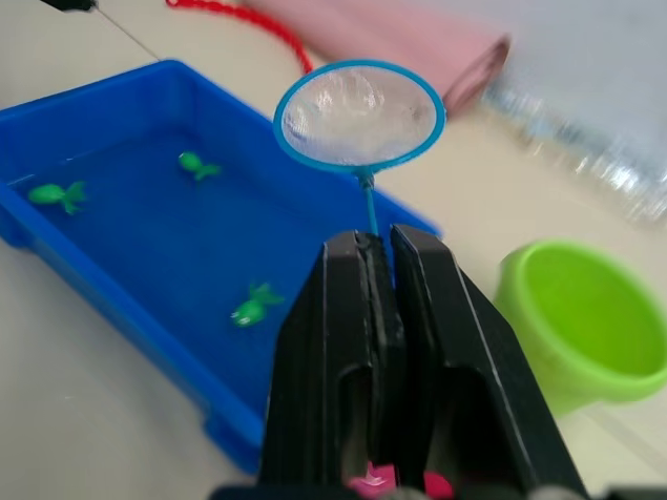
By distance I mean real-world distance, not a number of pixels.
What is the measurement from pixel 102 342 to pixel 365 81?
23.7 cm

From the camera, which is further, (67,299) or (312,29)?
(312,29)

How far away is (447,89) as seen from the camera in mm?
523

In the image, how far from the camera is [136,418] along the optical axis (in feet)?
0.83

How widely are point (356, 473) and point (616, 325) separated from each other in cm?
28.5

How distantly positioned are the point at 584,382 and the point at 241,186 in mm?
298

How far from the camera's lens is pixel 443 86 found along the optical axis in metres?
0.53

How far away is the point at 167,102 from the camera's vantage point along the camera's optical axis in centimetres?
37.9

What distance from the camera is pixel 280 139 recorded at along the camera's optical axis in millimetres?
200

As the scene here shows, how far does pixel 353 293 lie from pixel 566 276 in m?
0.27

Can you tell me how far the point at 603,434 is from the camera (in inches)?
11.59

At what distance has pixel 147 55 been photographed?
511 mm

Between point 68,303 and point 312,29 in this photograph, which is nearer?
point 68,303

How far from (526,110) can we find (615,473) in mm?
490

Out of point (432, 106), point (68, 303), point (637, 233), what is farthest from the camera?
point (637, 233)

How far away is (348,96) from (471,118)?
0.45 metres

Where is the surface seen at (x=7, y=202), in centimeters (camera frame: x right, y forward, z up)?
(-20.2, 25.3, 3.0)

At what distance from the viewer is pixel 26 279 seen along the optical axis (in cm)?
29.1

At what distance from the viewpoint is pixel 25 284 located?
0.948 ft

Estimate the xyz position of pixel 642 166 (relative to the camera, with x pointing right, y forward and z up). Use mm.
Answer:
(429, 563, 116)

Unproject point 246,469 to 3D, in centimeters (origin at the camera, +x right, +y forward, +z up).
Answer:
(-5.1, 24.0, -12.8)

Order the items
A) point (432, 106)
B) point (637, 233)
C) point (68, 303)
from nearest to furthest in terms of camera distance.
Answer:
point (432, 106), point (68, 303), point (637, 233)
